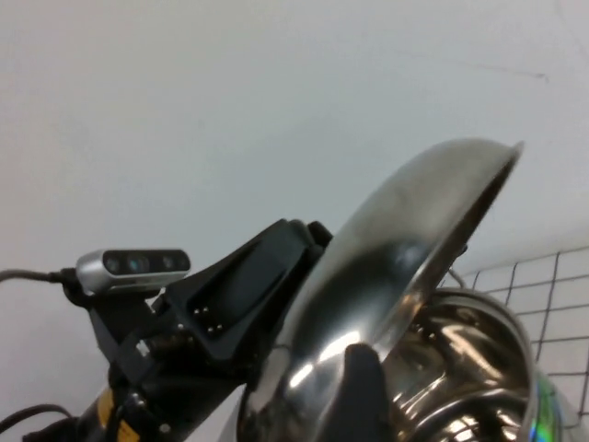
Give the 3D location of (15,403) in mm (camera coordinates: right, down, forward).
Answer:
(-541, 334, 1101)

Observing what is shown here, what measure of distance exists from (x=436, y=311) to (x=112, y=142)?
50.3cm

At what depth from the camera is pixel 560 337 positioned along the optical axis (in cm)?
51.9

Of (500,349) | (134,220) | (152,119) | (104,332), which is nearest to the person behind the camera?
(104,332)

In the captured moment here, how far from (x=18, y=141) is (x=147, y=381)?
70.1 centimetres

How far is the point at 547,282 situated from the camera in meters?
0.582

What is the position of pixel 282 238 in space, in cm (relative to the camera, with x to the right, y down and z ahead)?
(-0.4, 0.3, 25.5)

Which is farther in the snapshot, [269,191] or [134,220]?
[134,220]

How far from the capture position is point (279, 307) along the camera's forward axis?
25.2 cm

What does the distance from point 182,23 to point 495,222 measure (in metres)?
0.400

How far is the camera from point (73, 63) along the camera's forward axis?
68.9 cm

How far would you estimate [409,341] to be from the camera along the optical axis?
0.484m

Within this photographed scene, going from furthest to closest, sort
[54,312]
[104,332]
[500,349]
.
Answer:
[54,312] > [500,349] > [104,332]

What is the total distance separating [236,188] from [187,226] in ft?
0.449

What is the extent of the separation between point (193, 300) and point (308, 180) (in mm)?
438

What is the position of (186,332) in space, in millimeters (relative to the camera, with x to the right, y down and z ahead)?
(-48, 46, 255)

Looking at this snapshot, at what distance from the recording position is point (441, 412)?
19.44 inches

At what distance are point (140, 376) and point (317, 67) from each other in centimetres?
40.5

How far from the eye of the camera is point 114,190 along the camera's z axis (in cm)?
83.3

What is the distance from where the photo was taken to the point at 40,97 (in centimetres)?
75.0

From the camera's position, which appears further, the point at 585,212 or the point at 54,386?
the point at 54,386

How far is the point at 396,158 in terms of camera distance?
60.6cm

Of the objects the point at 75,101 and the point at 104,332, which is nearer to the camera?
the point at 104,332
